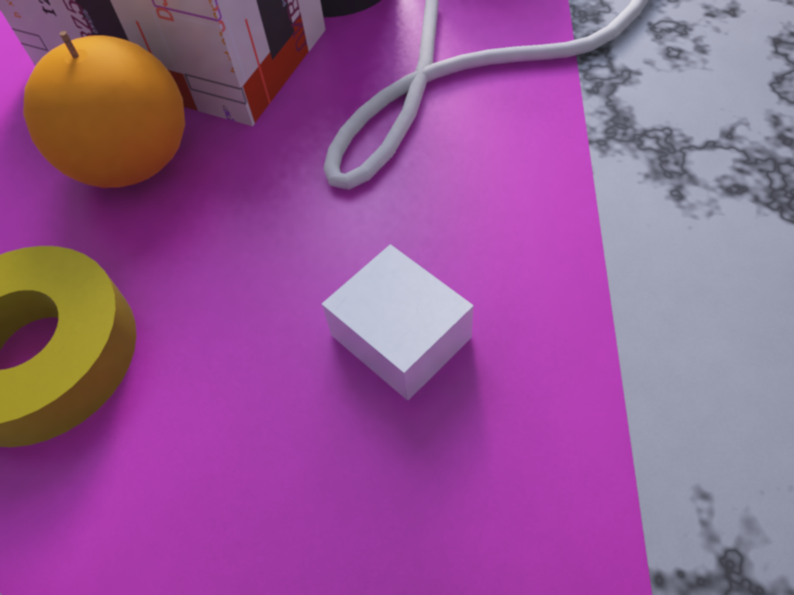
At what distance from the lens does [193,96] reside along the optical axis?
1.018 ft

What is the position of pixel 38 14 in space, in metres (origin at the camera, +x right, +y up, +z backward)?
(-0.161, 0.127, -0.309)

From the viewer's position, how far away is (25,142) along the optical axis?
0.316 metres

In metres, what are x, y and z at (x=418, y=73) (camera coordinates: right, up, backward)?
(0.010, 0.102, -0.312)

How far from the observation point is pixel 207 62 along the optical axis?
0.942 ft

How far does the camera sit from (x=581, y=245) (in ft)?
0.863

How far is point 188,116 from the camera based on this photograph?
318 millimetres

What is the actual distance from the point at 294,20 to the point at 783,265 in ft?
0.753

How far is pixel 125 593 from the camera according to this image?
0.206 metres

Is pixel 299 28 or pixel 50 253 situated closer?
pixel 50 253

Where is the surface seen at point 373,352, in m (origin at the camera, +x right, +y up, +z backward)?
(-0.008, -0.018, -0.225)

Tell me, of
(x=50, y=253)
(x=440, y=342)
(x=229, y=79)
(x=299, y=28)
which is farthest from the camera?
(x=299, y=28)

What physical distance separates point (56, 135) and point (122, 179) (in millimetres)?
28

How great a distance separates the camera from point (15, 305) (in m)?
0.251

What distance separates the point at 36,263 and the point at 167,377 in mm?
65

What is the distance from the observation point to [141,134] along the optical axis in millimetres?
263

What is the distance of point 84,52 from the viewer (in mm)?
258

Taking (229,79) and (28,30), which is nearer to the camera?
(229,79)

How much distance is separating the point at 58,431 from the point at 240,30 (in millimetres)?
169

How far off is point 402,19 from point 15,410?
0.819ft

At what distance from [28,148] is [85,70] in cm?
8.1

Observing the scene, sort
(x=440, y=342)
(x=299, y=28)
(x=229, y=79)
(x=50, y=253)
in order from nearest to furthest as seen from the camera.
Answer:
(x=440, y=342)
(x=50, y=253)
(x=229, y=79)
(x=299, y=28)

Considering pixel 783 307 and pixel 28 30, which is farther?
pixel 28 30
